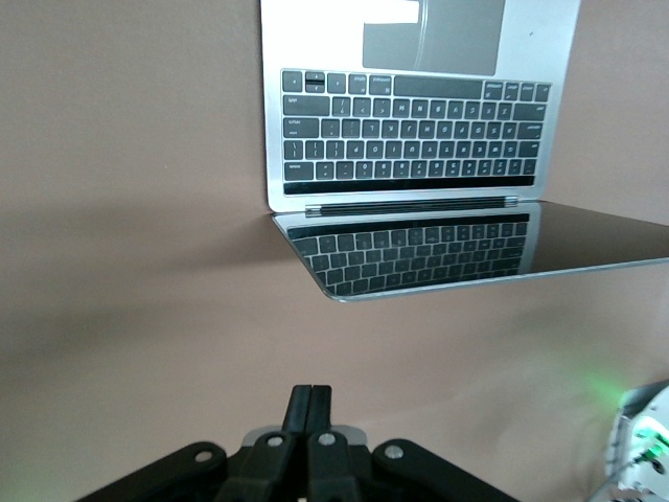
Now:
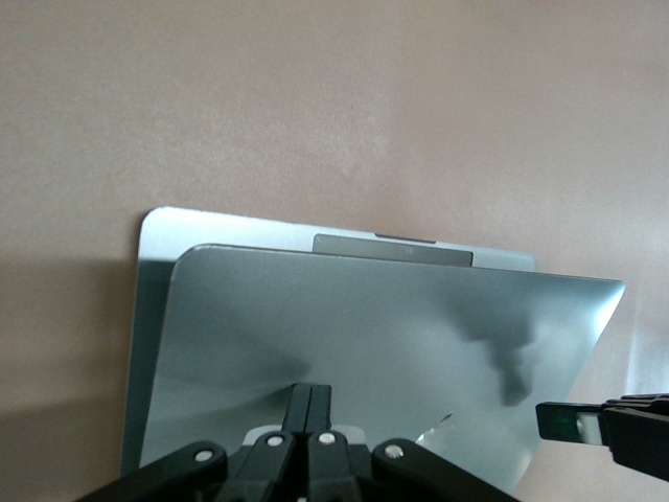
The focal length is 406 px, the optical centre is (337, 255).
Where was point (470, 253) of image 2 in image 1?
out of view
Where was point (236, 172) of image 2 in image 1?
out of view
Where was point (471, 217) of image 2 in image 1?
out of view
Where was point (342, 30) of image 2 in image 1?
out of view
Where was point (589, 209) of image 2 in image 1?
out of view
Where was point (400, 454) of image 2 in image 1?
on the gripper
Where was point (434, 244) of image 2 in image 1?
out of view
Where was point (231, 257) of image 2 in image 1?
out of view
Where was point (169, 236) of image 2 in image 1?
out of view
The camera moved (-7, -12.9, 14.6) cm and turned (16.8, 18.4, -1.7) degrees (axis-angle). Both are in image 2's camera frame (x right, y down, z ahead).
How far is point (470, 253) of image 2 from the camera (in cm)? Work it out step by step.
In image 1: out of view, so can't triangulate
Depth by eye ≈ 29.2 cm
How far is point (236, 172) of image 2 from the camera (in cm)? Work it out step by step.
In image 1: out of view, so can't triangulate
Depth by eye ≈ 19.3 cm
